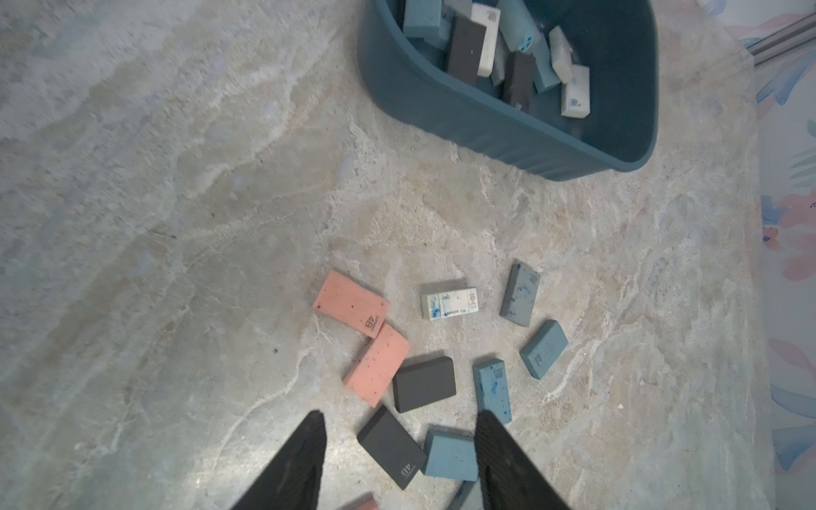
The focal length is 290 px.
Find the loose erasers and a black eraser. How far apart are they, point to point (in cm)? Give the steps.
Loose erasers: at (424, 383), depth ≈ 19.5 cm
Black eraser: at (391, 445), depth ≈ 18.3 cm
Difference in the image plane ≈ 3.9 cm
Depth difference = 19.5 − 18.3 = 1.2 cm
Distance = √(difference in the image plane² + depth difference²) = √(3.9² + 1.2²) = 4.1 cm
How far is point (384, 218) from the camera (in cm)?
20.1
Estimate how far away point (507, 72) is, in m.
0.232
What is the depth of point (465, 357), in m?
0.221
